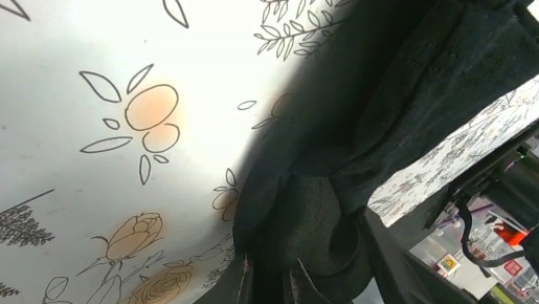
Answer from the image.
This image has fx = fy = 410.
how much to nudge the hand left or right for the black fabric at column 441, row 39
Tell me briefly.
Probably 1.9 inches to the right.
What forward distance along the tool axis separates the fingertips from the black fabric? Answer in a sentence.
The black fabric is 1.0 inches ahead.
